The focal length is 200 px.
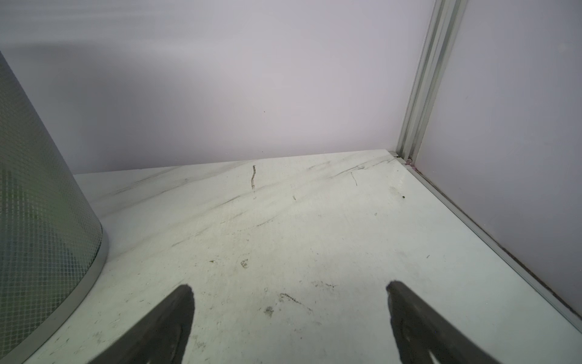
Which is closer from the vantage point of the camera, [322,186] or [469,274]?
[469,274]

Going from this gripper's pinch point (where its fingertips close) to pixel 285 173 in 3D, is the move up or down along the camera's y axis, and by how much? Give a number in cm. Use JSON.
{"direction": "up", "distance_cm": 5.6}

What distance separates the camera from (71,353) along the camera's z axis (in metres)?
0.166

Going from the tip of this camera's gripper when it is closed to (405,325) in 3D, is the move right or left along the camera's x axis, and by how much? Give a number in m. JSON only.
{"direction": "right", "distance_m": 0.047}

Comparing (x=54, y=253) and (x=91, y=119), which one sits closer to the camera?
(x=54, y=253)

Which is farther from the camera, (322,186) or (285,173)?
(285,173)

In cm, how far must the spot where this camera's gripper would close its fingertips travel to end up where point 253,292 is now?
12.6

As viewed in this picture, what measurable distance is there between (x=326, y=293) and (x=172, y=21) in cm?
40.0

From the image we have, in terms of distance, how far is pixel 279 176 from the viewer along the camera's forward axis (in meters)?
0.361

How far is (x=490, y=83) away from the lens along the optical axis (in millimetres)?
286

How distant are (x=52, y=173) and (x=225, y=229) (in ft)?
0.553

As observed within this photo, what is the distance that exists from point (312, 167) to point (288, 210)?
0.384 feet

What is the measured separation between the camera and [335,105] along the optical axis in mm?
398

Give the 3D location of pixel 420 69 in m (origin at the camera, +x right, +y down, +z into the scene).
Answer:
(0.243, -0.182, 0.374)

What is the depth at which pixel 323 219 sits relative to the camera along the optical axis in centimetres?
27.7

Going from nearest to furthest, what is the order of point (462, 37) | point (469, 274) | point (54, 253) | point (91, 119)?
point (54, 253) → point (469, 274) → point (462, 37) → point (91, 119)

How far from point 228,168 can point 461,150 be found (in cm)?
40.4

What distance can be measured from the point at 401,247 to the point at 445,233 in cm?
6.5

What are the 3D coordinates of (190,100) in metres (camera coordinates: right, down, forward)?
(-0.174, -0.126, 0.364)

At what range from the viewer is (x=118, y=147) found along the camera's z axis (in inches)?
15.36

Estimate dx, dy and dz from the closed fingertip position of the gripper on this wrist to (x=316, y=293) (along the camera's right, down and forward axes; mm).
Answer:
(29, 56, 105)

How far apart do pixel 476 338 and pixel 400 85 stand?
37.0 cm

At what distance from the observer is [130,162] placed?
1.337ft

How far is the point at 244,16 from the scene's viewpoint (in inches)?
12.30

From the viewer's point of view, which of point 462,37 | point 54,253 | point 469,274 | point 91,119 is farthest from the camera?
point 91,119

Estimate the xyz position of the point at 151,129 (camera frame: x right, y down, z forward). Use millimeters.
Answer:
(-254, -81, 381)

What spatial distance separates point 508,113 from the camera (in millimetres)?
268
